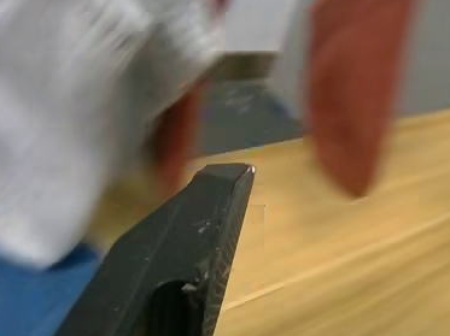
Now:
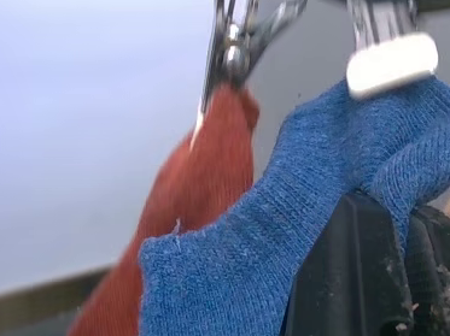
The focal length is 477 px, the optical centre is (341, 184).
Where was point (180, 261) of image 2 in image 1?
moved
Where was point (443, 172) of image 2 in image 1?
moved
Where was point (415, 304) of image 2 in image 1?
on the gripper
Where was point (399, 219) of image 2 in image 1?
on the gripper
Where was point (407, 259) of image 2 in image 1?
on the gripper
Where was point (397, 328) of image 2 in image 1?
on the gripper
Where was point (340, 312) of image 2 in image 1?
on the gripper
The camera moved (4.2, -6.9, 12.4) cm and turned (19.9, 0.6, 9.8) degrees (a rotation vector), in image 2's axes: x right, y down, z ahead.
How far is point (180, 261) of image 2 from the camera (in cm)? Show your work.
In image 1: it moved, so can't triangulate
Depth ~ 9.7 cm
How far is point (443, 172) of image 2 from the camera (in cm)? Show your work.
In image 1: it moved, so can't triangulate
Depth ~ 10.4 cm
